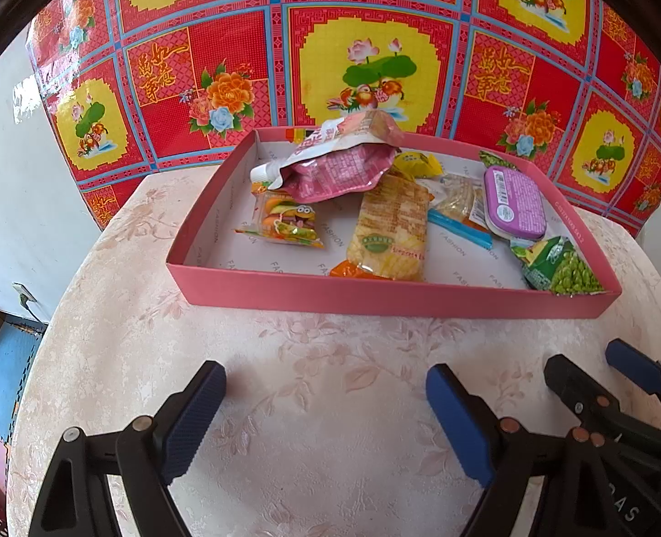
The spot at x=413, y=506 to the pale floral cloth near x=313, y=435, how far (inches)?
2.1 inches.
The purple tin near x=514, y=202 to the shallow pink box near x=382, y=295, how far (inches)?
4.9 inches.
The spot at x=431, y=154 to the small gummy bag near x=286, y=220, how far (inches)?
6.3 inches.
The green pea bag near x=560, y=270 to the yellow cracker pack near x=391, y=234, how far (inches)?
3.8 inches.
